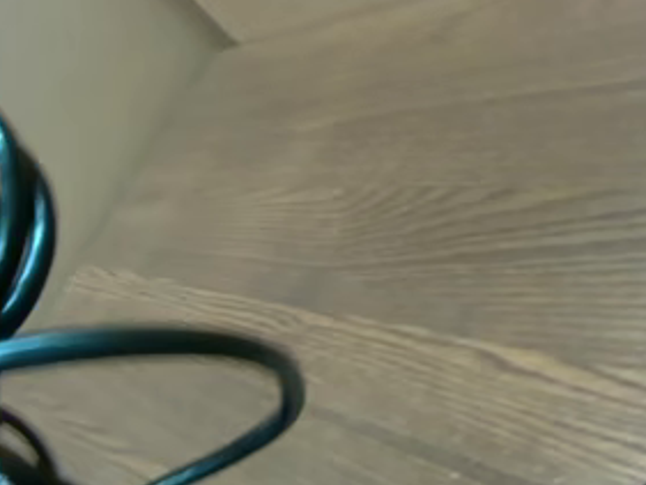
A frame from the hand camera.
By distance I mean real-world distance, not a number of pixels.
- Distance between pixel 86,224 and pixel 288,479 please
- 0.623m
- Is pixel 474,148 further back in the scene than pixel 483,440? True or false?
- True
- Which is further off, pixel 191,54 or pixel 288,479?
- Pixel 191,54
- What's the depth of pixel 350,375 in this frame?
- 0.533m
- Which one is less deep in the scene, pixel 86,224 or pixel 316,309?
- Pixel 316,309
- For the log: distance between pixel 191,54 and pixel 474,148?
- 0.653m
